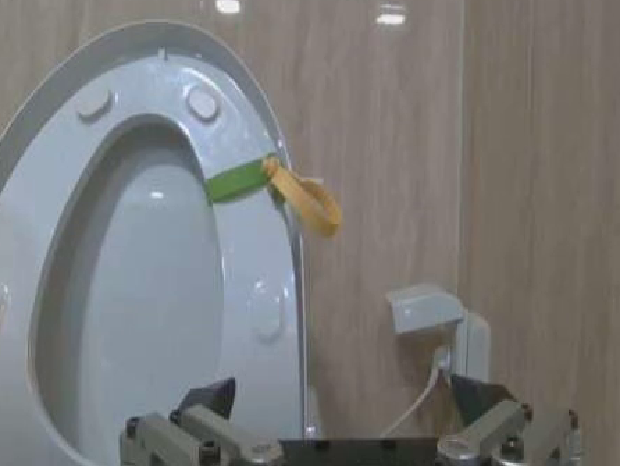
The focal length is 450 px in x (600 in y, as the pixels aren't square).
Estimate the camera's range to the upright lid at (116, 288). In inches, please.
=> 21.8
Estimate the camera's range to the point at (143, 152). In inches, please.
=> 22.7
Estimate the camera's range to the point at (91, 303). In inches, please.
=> 21.4
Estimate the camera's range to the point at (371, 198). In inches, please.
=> 34.0
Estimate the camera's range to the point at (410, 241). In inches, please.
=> 33.9
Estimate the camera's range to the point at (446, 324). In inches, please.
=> 31.0
